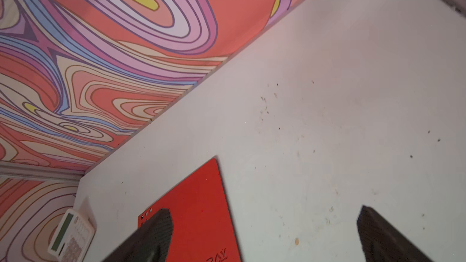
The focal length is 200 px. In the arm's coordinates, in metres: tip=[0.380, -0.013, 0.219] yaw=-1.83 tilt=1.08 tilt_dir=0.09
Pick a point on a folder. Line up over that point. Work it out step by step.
Folder: pixel (200, 236)
Spot straight below the gripper: (351, 221)
Offset right in the image ≈ -0.266 m
Offset up in the image ≈ -0.018 m
Image right, in the arm's axes = (cos(yaw), sin(yaw)) = (cos(-1.83), sin(-1.83)) = (-0.256, -0.967)
Image up, in the arm's axes = (-sin(yaw), cos(yaw)) = (0.967, -0.256)
Move = offset right × image right + offset up × image up = -0.266 × (-0.256, -0.967) + (-0.018) × (0.967, -0.256) = (0.051, 0.262) m
Goal = tip + move = (0.380, -0.013) + (0.051, 0.262) = (0.431, 0.249) m
Length of the move = √(0.051² + 0.262²) = 0.267 m
Lined up already (within 0.02 m)? 0.267 ≥ 0.02, so no
